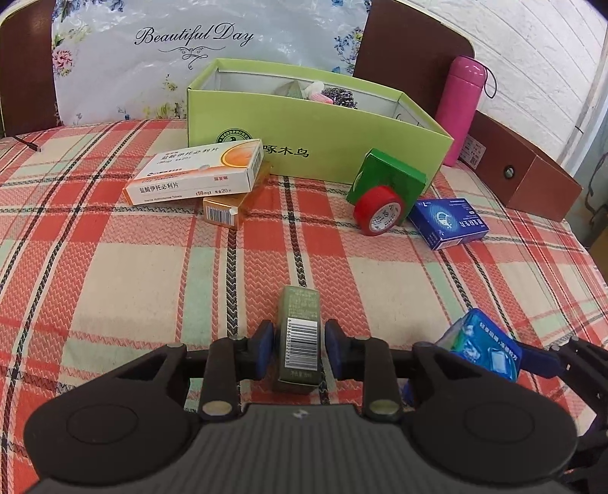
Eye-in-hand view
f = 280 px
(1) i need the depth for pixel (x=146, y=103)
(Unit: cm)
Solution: 34.4 cm.
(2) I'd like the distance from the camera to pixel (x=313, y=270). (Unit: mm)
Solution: 215 mm.
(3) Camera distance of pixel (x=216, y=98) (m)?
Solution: 0.215 m.
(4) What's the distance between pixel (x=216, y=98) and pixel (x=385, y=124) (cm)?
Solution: 16.1 cm.
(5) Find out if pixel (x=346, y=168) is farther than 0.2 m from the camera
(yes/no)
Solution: Yes.
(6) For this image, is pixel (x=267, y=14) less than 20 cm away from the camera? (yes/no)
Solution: No.
